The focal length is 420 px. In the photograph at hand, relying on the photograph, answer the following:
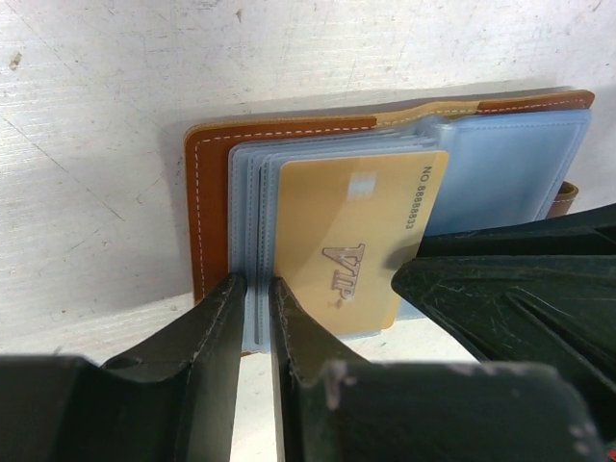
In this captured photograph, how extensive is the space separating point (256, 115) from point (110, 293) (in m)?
0.076

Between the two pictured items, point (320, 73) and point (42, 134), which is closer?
point (42, 134)

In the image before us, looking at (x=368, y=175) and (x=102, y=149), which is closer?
(x=102, y=149)

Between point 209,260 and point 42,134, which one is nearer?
point 42,134

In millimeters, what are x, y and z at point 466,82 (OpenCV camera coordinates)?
(55, -52, 151)

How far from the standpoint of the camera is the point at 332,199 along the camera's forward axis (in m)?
0.133

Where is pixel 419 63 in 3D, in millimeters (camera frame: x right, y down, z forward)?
(35, -54, 138)

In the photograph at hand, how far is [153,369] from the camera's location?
6.5 centimetres

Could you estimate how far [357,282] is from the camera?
0.159 meters

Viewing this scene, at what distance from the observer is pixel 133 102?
106 mm

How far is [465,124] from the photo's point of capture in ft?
0.462

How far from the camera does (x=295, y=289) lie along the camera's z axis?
0.501 feet

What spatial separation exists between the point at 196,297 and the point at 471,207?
108mm

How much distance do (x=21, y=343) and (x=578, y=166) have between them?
0.247 m

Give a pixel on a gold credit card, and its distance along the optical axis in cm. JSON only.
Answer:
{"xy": [348, 240], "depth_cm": 14.5}

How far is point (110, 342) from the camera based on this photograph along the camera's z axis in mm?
145

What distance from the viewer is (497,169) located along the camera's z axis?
15.7 centimetres

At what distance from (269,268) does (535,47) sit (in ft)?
0.405
